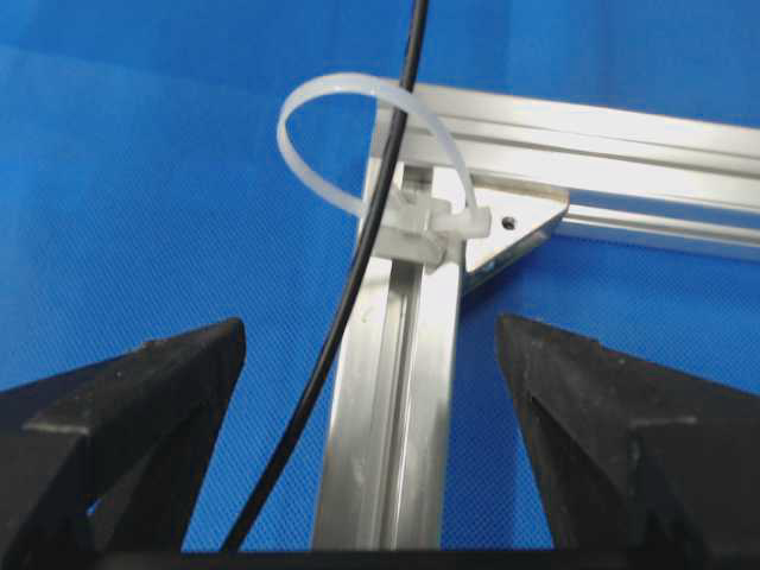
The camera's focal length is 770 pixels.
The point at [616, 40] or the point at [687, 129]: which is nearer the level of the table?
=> the point at [616, 40]
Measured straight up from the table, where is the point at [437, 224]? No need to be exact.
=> 4 cm
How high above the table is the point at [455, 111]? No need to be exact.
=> 3 cm
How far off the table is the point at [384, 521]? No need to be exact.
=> 2 cm
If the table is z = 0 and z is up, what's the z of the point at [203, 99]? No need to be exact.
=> 0 cm
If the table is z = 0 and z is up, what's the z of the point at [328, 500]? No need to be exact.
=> 3 cm
